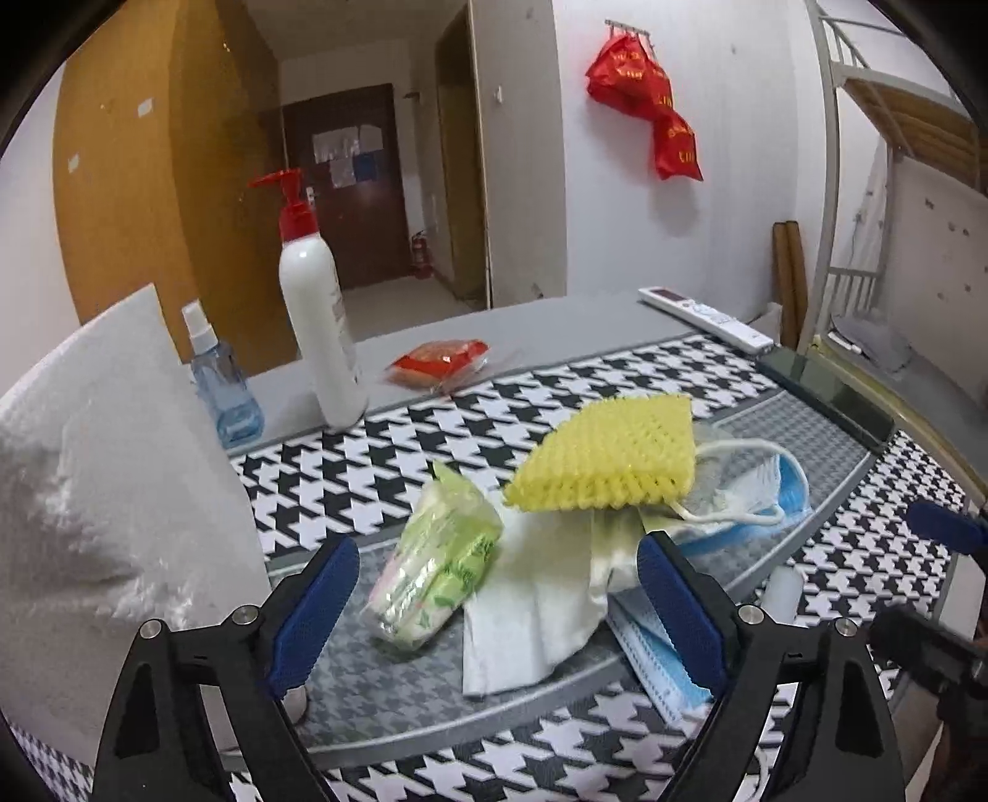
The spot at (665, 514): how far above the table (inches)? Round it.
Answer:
3
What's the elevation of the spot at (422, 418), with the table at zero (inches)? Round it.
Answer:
0
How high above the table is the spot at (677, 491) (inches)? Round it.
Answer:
3
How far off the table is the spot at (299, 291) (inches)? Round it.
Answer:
5
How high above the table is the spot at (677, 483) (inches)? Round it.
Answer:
3
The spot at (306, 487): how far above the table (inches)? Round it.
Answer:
0
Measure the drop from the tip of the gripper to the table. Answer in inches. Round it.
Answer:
2
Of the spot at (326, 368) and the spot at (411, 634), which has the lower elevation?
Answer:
spot at (411, 634)
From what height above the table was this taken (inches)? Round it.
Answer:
7
